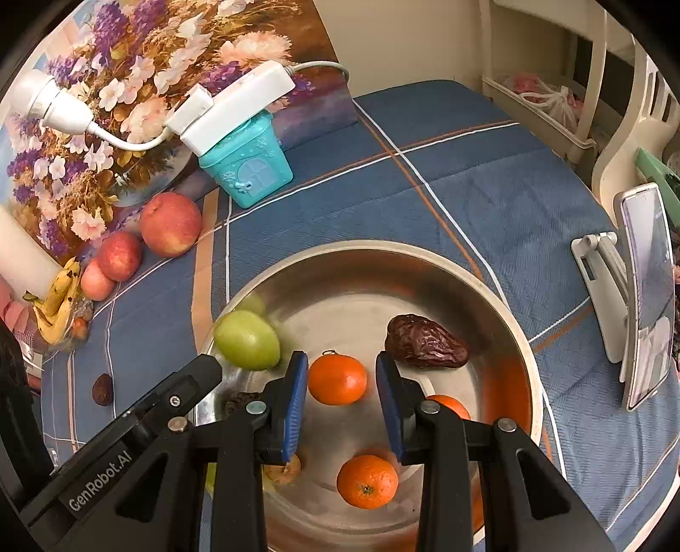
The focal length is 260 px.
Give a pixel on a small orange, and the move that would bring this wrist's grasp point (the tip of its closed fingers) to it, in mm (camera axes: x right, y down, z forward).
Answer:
(338, 379), offset (-1, 4, -15)

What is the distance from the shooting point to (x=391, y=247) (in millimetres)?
162

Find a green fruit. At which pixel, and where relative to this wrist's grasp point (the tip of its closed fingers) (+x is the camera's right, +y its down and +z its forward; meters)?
[247,340], offset (-0.055, -0.008, 0.016)

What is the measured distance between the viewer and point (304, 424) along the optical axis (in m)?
0.161

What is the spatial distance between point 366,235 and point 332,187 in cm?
7.1

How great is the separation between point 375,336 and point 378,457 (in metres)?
0.082

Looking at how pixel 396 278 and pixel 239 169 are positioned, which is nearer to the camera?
pixel 396 278

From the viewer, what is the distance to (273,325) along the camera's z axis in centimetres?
18.9

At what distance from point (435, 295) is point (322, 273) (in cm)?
7.8

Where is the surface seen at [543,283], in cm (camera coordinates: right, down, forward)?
(15.3, -0.6, 15.0)

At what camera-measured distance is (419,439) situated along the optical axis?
0.218ft

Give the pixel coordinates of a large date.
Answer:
[427,342]

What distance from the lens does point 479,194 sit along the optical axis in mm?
193

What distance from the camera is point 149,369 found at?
0.696 ft

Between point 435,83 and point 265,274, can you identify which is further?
point 435,83

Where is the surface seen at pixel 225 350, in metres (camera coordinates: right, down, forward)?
(-0.069, 0.036, 0.145)

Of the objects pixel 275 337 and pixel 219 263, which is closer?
pixel 275 337

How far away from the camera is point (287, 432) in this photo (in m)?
0.069

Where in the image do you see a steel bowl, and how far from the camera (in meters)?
[383,246], 0.163 meters

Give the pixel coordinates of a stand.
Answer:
(607, 316)

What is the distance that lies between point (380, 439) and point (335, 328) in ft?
0.271

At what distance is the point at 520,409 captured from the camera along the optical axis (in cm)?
10.9
